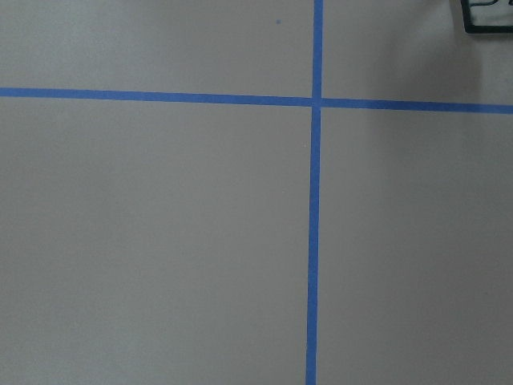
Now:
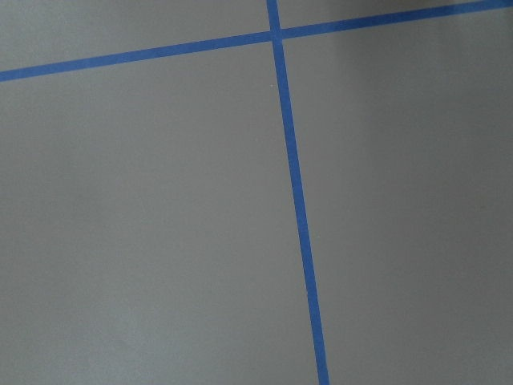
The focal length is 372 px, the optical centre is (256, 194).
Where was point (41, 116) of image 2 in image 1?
[88, 135]
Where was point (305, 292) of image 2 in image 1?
[305, 347]
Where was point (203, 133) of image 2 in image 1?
[234, 177]
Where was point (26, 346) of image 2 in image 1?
[20, 352]
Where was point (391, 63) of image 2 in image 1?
[417, 145]
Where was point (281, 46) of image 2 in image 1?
[319, 112]
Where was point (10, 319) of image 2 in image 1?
[12, 322]
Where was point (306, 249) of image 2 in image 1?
[312, 305]
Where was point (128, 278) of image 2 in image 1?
[136, 302]
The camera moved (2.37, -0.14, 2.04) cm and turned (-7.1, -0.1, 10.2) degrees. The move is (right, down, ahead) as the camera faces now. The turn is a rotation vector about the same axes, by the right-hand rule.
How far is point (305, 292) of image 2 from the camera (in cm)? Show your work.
In image 1: (305, 347)
Lens distortion: small
With the camera's turn undone = (305, 347) rotated by (7.1, 0.1, -10.2) degrees = (325, 285)
Shift in x = 325 - 305 = 20 px
Pixels from centre = 325 - 256 = 69 px
Depth = (focal length × move right - pixels from centre × move ahead) / shift = (372 × 2.37 - 69 × 2.04) / 20 = (881.64 - 140.76) / 20 = 740.88 / 20 = 37.0 cm
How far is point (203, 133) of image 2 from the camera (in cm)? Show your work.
In image 1: (234, 177)
Lens distortion: small
With the camera's turn undone = (234, 177) rotated by (7.1, 0.1, -10.2) degrees = (228, 135)
Shift in x = 228 - 203 = 25 px
Pixels from centre = 228 - 256 = -28 px
Depth = (focal length × move right - pixels from centre × move ahead) / shift = (372 × 2.37 - (-28) × 2.04) / 25 = (881.64 - (-57.12)) / 25 = 938.76 / 25 = 37.6 cm
